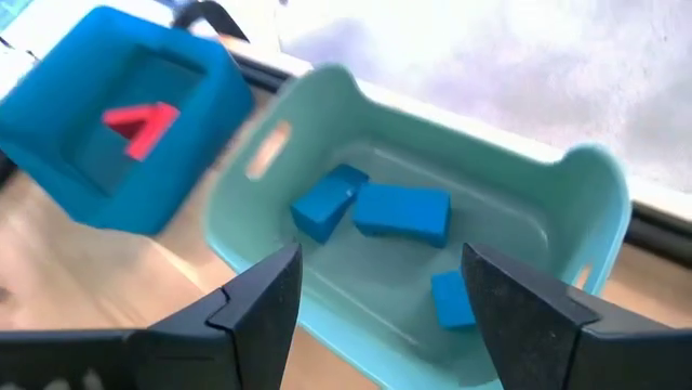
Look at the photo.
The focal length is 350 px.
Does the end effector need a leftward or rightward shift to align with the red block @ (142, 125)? left
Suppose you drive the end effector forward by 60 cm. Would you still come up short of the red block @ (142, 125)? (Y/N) N
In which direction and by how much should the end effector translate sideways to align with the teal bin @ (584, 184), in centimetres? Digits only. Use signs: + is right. +10.8
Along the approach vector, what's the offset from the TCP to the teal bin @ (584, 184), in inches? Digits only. 2.9
